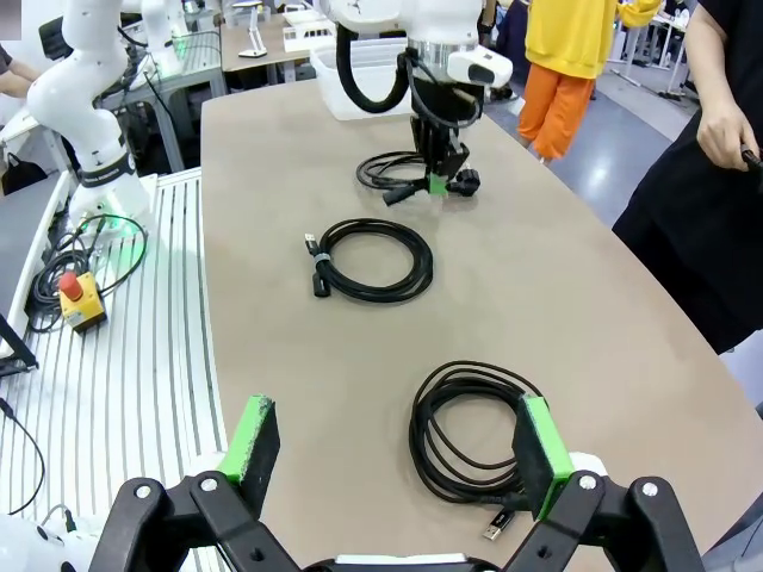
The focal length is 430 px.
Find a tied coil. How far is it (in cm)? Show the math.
Position in the image: (420, 268)
Edges: (314, 260), (433, 260)
Apparent size = 433 - 314 = 119 px
Real size ~ 14.9 cm
Distance = focal length * real size / apparent size = 430 * 14.9 / 119 = 53.8 cm
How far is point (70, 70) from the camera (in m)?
0.551
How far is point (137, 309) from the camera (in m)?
0.689
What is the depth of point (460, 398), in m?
0.429
